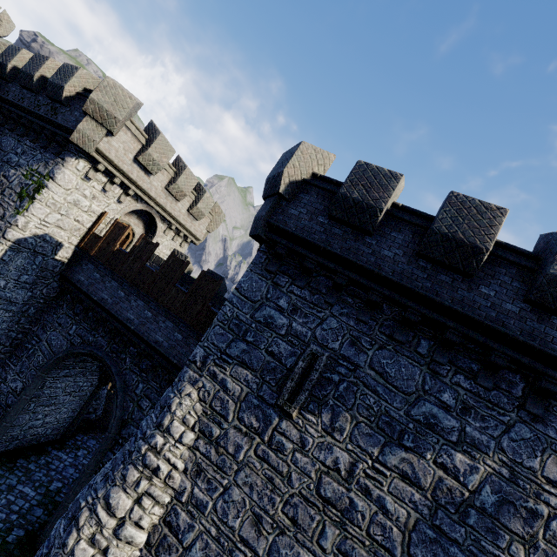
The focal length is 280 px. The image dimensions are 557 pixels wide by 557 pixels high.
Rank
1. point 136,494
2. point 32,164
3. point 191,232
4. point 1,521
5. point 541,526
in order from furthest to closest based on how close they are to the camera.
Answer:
point 191,232, point 32,164, point 1,521, point 136,494, point 541,526

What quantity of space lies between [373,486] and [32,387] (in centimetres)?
1501

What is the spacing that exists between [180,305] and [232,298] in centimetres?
418

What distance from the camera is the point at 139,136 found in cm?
1376

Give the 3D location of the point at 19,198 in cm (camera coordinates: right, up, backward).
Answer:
(-1139, 350, -1225)

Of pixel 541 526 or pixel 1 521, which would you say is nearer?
pixel 541 526

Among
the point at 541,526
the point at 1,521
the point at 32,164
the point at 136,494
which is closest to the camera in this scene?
the point at 541,526

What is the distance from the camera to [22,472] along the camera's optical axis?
13.0m

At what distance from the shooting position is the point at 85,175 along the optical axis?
1295 cm

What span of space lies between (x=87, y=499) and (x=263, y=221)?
29.0ft

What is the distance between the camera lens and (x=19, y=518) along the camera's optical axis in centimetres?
1120

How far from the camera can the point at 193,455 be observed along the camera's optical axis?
7.45 m

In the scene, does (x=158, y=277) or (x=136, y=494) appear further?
(x=158, y=277)

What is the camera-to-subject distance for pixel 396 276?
23.7 feet

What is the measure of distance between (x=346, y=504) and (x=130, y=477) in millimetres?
5487

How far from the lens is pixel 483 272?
680cm

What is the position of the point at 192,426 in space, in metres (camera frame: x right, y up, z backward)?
(-2.36, -4.07, -7.68)

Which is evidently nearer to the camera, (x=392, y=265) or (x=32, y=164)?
(x=392, y=265)

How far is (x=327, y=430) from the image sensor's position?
6938 millimetres

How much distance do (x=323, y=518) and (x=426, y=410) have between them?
11.3 feet

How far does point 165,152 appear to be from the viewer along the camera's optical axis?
48.7 feet

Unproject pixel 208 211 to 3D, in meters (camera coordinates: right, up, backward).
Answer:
(-4.99, 4.80, -19.83)

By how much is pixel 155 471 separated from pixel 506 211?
35.8 ft
